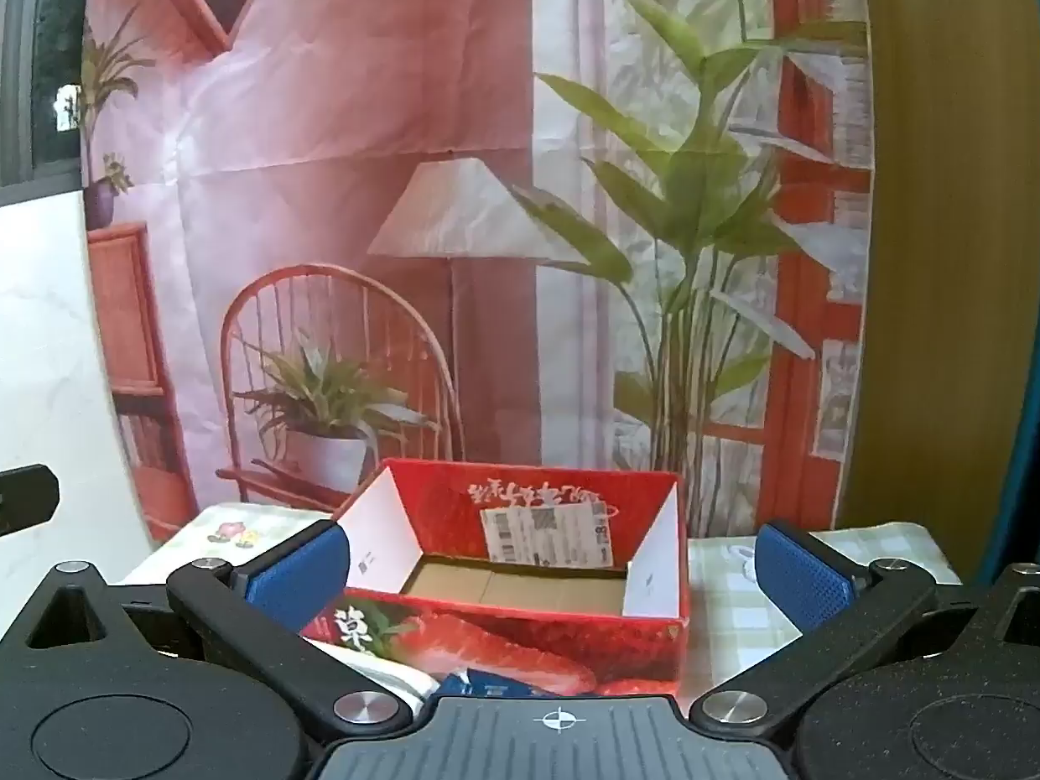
distance between the white shipping label near 569,533 and the red cardboard box near 555,643 (centimeters)	22.3
length of the white shipping label (centimeters)	12.8
camera depth of the white shipping label (centimeters)	62.2
the red cardboard box distance from viewpoint (centimeters)	40.0
